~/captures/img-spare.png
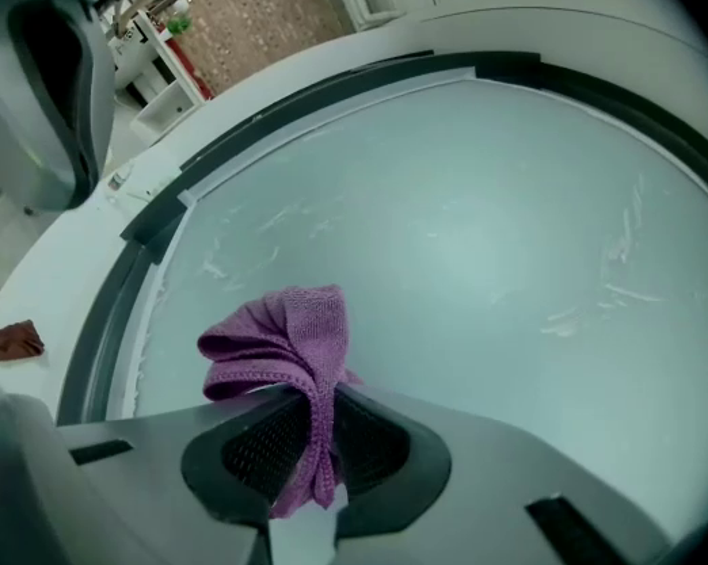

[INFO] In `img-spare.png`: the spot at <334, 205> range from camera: 290 millimetres.
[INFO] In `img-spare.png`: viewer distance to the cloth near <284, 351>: 99 millimetres.
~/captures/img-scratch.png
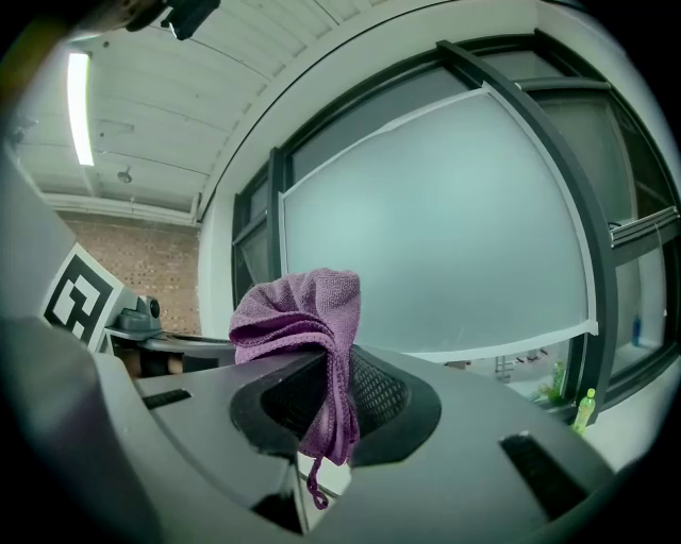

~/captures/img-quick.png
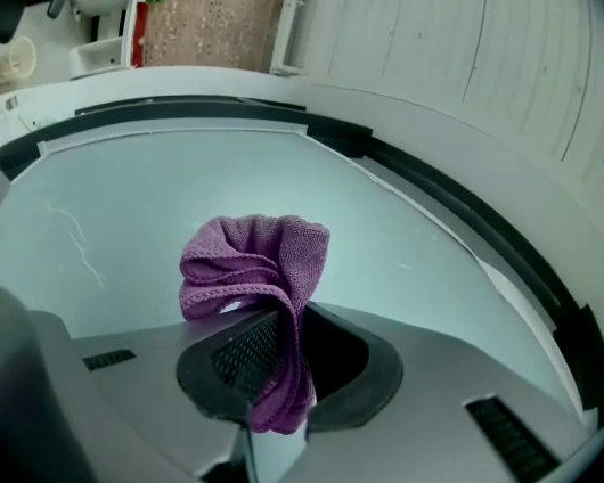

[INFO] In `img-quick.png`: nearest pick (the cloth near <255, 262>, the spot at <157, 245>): The cloth near <255, 262>.
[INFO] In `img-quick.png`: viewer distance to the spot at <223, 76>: 949 millimetres.
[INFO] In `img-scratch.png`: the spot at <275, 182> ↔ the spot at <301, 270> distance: 802 millimetres.
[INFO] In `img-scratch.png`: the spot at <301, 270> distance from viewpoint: 1061 millimetres.
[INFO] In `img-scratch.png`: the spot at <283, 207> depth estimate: 1215 millimetres.
